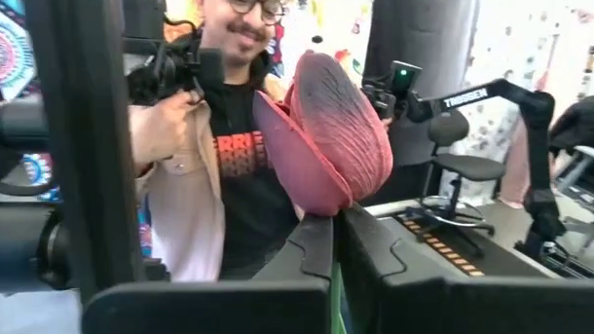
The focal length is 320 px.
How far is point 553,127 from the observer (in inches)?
97.03

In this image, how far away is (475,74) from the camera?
2.554 m

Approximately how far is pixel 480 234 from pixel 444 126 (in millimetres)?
914

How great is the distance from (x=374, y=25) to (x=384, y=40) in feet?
0.411

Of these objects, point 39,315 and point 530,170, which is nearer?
point 530,170

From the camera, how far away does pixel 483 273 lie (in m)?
2.034

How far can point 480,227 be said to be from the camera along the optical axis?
2.508 metres

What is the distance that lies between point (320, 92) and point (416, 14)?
249.8cm

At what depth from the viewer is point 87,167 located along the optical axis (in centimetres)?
10.7

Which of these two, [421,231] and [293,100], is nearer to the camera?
[293,100]

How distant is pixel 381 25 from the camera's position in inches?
84.84

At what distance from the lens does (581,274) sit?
28.70 inches

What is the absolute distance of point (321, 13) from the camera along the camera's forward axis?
72.03 inches

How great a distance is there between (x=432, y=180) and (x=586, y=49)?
70.72 inches

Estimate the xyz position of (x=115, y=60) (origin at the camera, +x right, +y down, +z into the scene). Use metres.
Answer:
(-0.061, -0.036, 0.105)

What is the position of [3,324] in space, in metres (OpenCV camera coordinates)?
(-1.342, 0.721, 1.441)

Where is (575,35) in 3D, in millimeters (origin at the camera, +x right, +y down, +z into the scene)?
(2401, -1135, 2684)

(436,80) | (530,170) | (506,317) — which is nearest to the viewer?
(506,317)

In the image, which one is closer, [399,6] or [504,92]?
[504,92]

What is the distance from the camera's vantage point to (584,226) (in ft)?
8.034

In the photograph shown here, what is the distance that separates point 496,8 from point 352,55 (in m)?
1.321

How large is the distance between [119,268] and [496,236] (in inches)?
115.79

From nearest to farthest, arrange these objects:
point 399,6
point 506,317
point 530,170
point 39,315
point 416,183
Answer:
1. point 506,317
2. point 530,170
3. point 39,315
4. point 399,6
5. point 416,183
